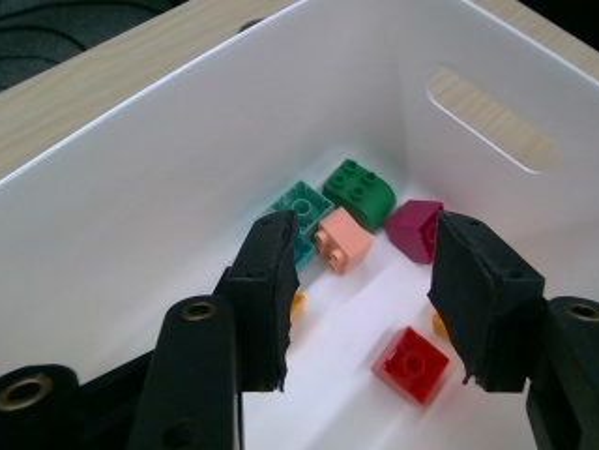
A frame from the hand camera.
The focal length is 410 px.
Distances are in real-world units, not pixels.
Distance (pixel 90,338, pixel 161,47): 26.9cm
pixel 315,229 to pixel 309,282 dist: 3.6cm
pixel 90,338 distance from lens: 22.1cm
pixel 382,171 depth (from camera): 30.5cm
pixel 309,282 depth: 27.4cm
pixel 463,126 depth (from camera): 22.9cm
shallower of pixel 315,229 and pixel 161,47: pixel 315,229
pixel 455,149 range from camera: 24.4cm
